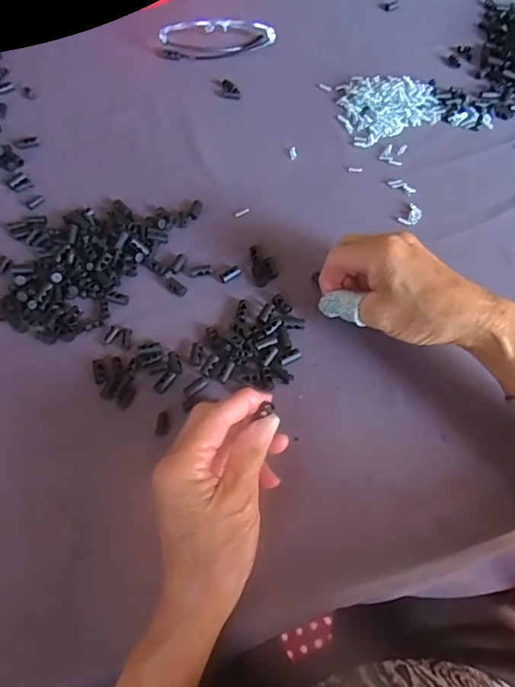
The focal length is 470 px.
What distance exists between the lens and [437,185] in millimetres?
469

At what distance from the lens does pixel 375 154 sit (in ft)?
1.623

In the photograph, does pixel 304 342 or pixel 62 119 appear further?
pixel 62 119

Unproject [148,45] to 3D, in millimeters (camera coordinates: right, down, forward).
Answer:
(-132, -360, 565)

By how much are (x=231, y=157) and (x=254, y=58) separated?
17.1 centimetres

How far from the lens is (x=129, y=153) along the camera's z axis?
480mm

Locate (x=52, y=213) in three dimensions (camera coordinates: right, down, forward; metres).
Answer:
(-0.191, -0.121, 0.437)

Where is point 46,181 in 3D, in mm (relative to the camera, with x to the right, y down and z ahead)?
(-206, -158, 456)

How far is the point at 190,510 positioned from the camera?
25.5 centimetres

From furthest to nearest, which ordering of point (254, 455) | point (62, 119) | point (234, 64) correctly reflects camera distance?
point (234, 64), point (62, 119), point (254, 455)

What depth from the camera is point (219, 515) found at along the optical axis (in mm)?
258

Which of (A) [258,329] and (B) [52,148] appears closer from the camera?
(A) [258,329]

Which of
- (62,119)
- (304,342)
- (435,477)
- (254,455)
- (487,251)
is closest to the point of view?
(254,455)

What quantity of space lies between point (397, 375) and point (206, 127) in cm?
33.7

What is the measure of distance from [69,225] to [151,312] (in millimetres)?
117

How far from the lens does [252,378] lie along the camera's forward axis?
1.194ft

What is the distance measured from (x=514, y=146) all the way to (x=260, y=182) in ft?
0.934

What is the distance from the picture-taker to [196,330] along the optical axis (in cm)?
38.8

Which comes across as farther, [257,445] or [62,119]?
[62,119]

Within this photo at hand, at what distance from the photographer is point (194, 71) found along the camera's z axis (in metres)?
0.545

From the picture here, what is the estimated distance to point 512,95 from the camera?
541 millimetres

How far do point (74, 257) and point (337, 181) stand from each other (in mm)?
265

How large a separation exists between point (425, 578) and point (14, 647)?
272 mm
